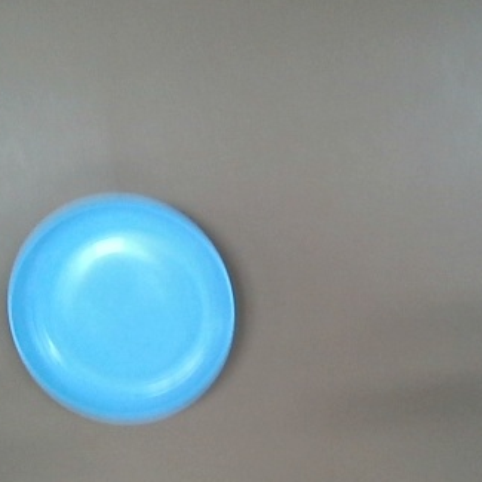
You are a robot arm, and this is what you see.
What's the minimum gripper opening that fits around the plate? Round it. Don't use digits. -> twenty centimetres
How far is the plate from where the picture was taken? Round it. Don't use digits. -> fifty-two centimetres
